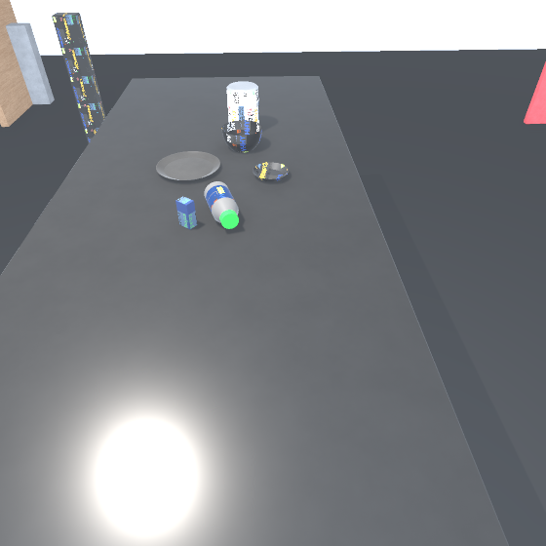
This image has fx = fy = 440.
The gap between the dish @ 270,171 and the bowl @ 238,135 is 7.5 centimeters.
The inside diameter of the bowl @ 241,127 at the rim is 8.6 centimeters.
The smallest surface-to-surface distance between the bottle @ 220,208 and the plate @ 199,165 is 8.9 centimeters.
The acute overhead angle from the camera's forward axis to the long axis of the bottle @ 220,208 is 19°.
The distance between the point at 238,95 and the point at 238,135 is 8.8 centimeters.
